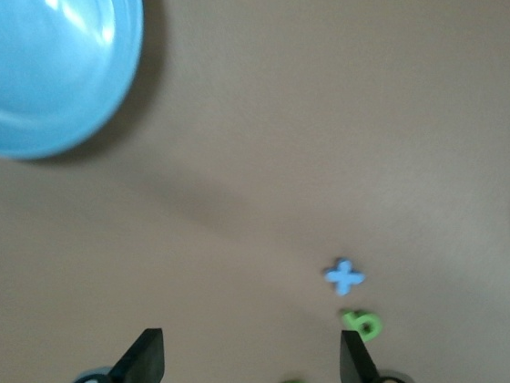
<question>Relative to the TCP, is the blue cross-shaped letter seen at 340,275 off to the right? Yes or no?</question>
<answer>yes</answer>
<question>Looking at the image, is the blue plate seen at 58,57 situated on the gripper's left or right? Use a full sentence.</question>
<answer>Relative to the end effector, the blue plate seen at 58,57 falls on the left.</answer>
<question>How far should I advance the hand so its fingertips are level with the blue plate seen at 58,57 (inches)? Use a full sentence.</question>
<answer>Measured along the approach axis, the fingertips are short of the blue plate seen at 58,57 by 4.4 inches.</answer>
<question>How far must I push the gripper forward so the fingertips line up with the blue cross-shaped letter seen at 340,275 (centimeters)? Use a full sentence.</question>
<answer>The axial distance from the jaws to the blue cross-shaped letter seen at 340,275 is 12.9 centimeters.</answer>
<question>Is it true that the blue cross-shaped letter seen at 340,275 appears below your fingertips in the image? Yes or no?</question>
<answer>No.</answer>
